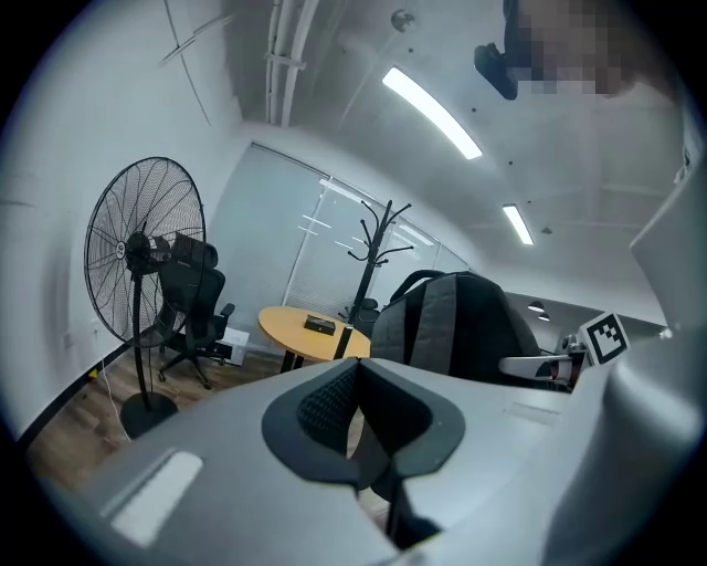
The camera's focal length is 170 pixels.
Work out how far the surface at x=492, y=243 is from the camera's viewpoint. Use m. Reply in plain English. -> Estimated at 3.33 m.
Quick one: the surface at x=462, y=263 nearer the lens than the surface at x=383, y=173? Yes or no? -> No
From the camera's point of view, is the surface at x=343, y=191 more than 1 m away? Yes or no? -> Yes
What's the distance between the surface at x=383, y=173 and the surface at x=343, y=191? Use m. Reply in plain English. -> Estimated: 0.72 m.
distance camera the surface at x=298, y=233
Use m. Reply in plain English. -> 1.83 m from the camera.
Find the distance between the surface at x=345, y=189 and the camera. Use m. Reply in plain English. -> 1.97 m from the camera.
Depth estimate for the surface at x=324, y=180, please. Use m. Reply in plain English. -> Roughly 1.85 m.
